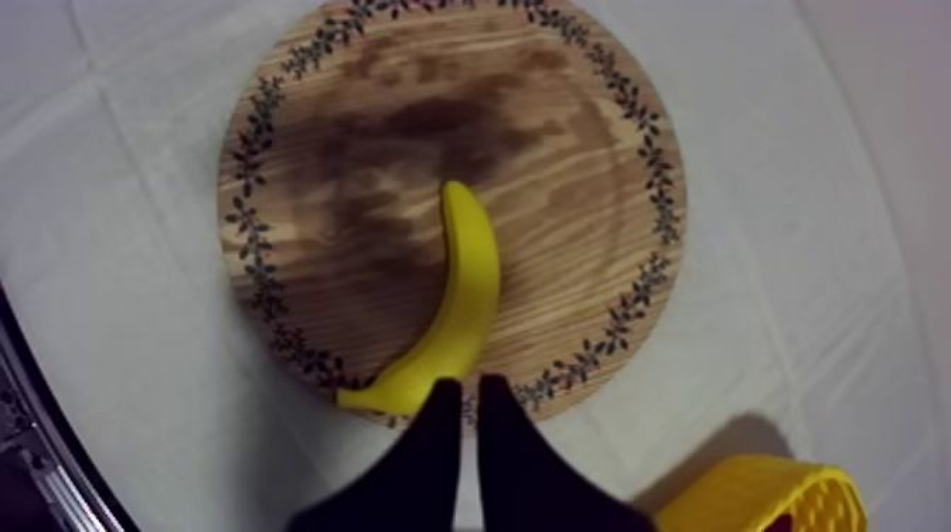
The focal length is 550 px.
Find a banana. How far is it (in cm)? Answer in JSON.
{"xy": [440, 357], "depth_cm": 29.5}
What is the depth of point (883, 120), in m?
0.425
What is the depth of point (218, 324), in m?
0.303
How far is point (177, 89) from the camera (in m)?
0.295
